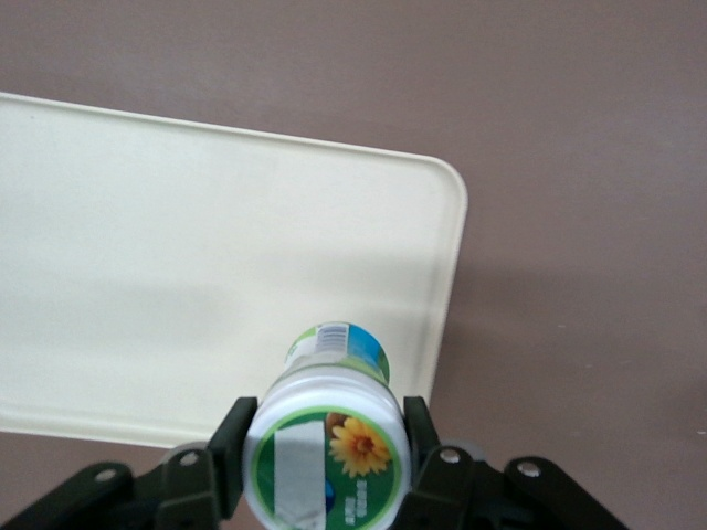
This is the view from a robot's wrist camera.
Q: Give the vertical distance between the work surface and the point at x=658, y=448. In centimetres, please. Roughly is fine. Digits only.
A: 0
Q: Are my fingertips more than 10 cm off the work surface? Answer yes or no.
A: yes
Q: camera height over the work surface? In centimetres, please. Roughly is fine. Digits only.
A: 34
